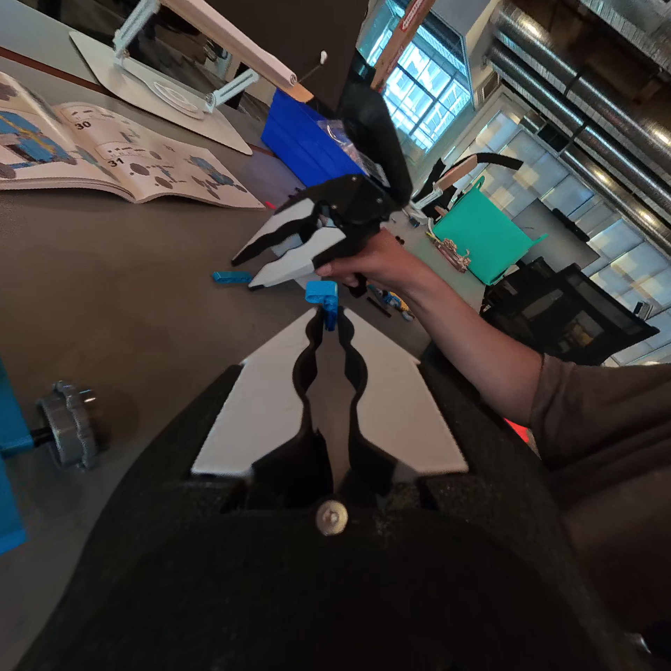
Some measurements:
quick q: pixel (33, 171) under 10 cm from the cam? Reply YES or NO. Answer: NO
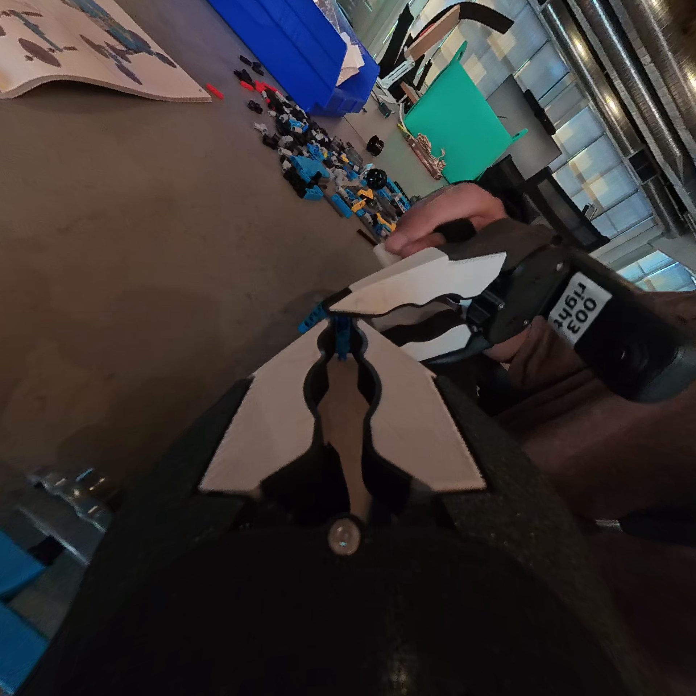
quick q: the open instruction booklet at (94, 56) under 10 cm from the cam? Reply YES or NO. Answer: NO
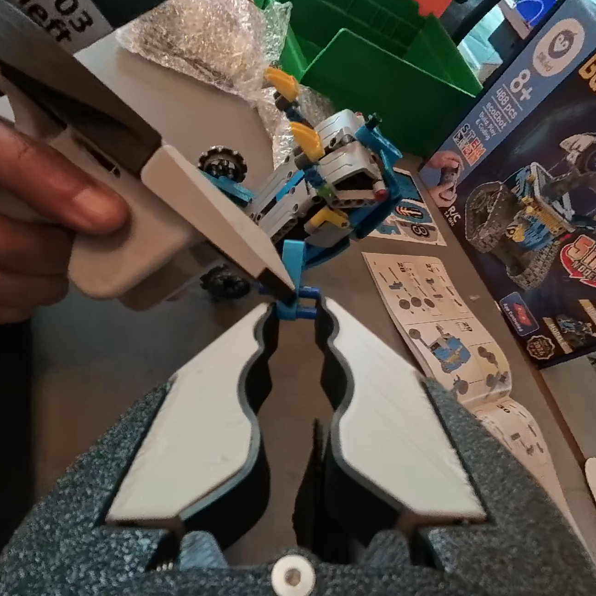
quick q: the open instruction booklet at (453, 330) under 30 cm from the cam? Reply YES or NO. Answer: NO
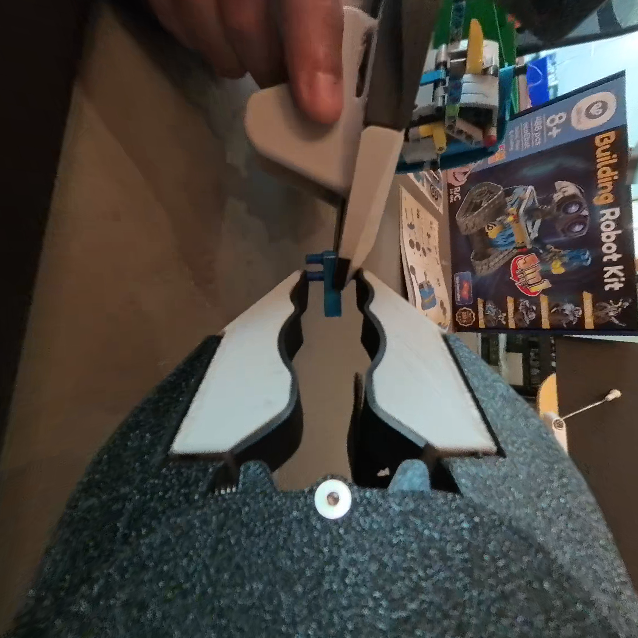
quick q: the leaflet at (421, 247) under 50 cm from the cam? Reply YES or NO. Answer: YES
